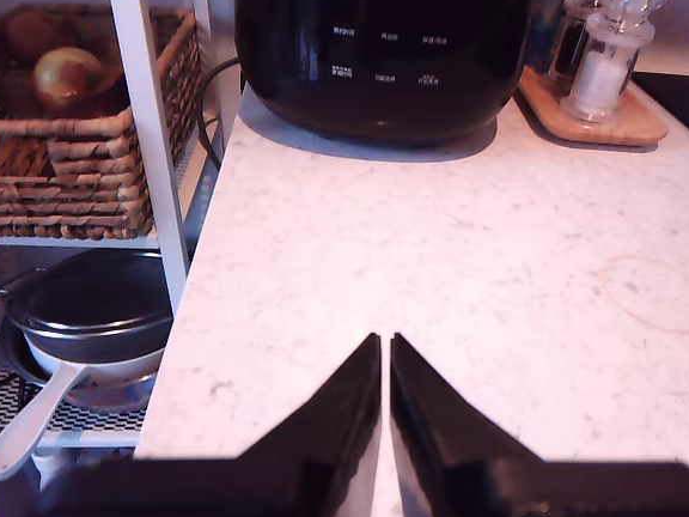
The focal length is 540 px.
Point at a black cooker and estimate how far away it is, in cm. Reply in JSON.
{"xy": [388, 30], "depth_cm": 36.6}
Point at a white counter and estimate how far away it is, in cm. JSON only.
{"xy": [465, 280], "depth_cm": 33.1}
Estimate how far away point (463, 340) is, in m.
0.29
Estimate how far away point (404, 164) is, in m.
0.44
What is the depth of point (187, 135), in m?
0.59
